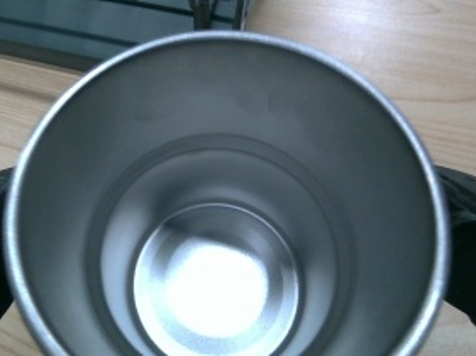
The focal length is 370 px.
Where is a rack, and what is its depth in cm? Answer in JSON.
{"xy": [49, 5], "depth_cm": 19.8}
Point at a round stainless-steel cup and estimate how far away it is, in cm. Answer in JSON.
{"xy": [227, 228], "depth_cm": 11.7}
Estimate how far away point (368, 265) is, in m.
0.073
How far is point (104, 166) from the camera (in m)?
0.086
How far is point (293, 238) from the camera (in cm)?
10.2
